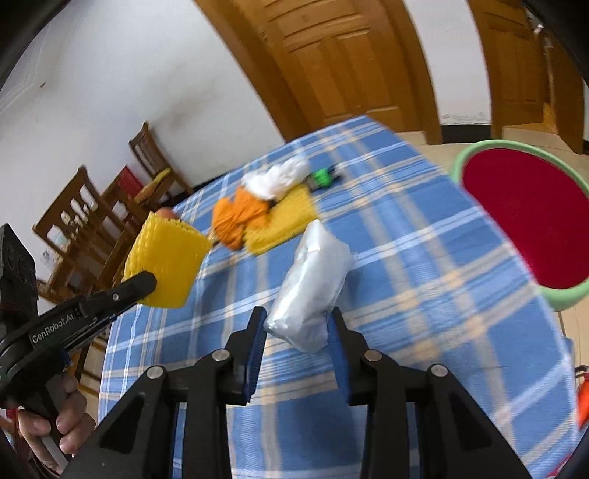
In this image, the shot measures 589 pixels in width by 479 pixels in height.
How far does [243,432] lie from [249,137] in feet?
5.193

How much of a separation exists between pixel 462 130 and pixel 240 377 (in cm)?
148.2

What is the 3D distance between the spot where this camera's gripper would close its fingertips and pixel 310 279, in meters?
0.030

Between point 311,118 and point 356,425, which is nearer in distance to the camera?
point 356,425

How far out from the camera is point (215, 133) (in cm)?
137.8

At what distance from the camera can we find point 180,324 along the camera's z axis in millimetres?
223

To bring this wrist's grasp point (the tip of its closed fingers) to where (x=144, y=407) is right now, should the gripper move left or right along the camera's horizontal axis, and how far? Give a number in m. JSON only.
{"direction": "left", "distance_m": 0.047}

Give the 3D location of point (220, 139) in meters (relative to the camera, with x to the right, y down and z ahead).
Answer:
(-0.538, -0.844, 1.414)

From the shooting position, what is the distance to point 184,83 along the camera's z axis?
103.7 cm

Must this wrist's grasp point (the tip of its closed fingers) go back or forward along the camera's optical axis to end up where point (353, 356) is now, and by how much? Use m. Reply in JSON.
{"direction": "back", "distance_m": 0.049}

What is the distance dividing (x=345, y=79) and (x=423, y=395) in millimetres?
1538

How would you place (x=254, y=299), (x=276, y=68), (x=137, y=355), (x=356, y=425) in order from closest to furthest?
(x=356, y=425) → (x=254, y=299) → (x=137, y=355) → (x=276, y=68)

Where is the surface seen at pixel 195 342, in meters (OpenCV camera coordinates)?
(-0.100, 0.086, 0.198)

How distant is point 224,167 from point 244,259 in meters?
1.655

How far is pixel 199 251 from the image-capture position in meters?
0.185

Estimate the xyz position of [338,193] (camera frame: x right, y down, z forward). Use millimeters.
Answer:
(47, -68, 238)

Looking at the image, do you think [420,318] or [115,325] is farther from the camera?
[115,325]

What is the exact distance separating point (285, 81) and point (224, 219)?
144.8 cm

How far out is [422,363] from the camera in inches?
4.34

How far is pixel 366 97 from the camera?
3.675ft

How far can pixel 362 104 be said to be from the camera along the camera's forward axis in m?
1.177

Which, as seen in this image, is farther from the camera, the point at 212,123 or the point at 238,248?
the point at 212,123

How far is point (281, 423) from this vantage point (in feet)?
0.401

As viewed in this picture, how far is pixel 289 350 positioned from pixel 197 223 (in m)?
0.281

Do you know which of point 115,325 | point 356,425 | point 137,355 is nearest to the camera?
point 356,425

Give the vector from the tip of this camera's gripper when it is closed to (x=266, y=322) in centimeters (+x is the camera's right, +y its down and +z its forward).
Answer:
(-1.6, -0.3, -1.8)

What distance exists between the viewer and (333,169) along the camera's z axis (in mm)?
238
